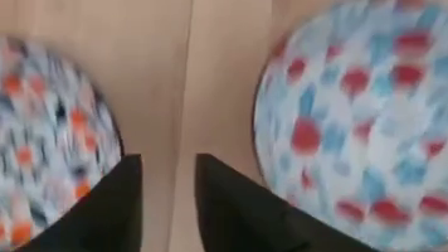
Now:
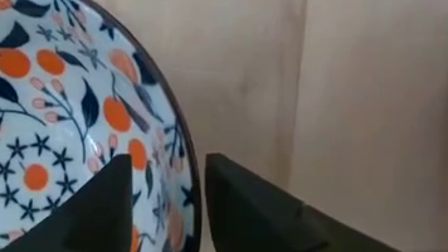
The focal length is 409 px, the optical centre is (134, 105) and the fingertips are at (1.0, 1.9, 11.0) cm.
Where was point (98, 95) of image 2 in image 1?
[66, 106]
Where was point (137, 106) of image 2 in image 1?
[90, 116]
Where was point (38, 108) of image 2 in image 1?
[26, 115]
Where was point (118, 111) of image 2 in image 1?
[79, 116]
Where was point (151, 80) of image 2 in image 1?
[100, 99]
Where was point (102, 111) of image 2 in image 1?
[68, 116]
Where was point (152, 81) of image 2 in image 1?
[100, 100]
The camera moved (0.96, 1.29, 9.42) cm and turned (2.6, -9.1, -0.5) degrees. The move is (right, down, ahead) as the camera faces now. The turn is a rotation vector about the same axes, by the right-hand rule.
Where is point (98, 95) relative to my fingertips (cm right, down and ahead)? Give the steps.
In image 1: (66, 106)
Lens distortion: small
With the camera's turn undone = (66, 106) rotated by (-2.6, 9.1, 0.5) degrees = (131, 124)
Disparity in x = 131 - 98 = 33 px
Pixels from centre = 131 - 134 = -3 px
Depth = (focal length * move right - pixels from centre * move ahead) / disparity = (409 * 0.96 - (-3) * 9.42) / 33 = (392.64 - (-28.26)) / 33 = 420.9 / 33 = 12.8 cm
Right of the camera = (x - centre x) * depth / focal length = (98 - 134) * 12.8 / 409 = -1.1 cm
Down from the camera = (y - centre y) * depth / focal length = (95 - 105) * 12.8 / 409 = -0.3 cm
Offset = (right, down, depth) - fingertips = (-1.1, -0.3, 12.8) - (1.0, 1.9, 11.0) = (-2.1, -2.2, 1.8) cm
Would the fingertips close on that exact spot? no
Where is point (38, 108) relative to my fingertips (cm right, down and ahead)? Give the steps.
In image 1: (26, 115)
Lens distortion: small
With the camera's turn undone = (26, 115) rotated by (-2.6, 9.1, 0.5) degrees = (93, 132)
Disparity in x = 93 - 38 = 55 px
Pixels from centre = 93 - 134 = -41 px
Depth = (focal length * move right - pixels from centre * move ahead) / disparity = (409 * 0.96 - (-41) * 9.42) / 55 = (392.64 - (-386.22)) / 55 = 778.86 / 55 = 14.2 cm
Right of the camera = (x - centre x) * depth / focal length = (38 - 134) * 14.2 / 409 = -3.3 cm
Down from the camera = (y - centre y) * depth / focal length = (108 - 105) * 14.2 / 409 = 0.1 cm
Offset = (right, down, depth) - fingertips = (-3.3, 0.1, 14.2) - (1.0, 1.9, 11.0) = (-4.3, -1.8, 3.2) cm
Would the fingertips close on that exact spot? no
